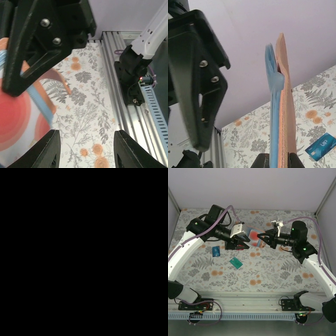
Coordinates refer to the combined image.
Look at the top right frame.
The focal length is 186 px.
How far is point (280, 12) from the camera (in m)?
0.69
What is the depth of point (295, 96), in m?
0.75
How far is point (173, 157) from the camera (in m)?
0.44
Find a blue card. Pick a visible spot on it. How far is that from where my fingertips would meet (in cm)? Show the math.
Where the fingertips would meet: pixel (279, 162), depth ≈ 9.5 cm
Blue card: pixel (322, 146), depth ≈ 51.1 cm
Ahead = object depth − fingertip depth = 51.1 − 9.5 = 41.6 cm
Right of the fingertips ≈ 12.6 cm
Down from the fingertips ≈ 10.3 cm
Distance = √(ahead² + right² + down²) = √(41.6² + 12.6² + 10.3²) = 44.7 cm
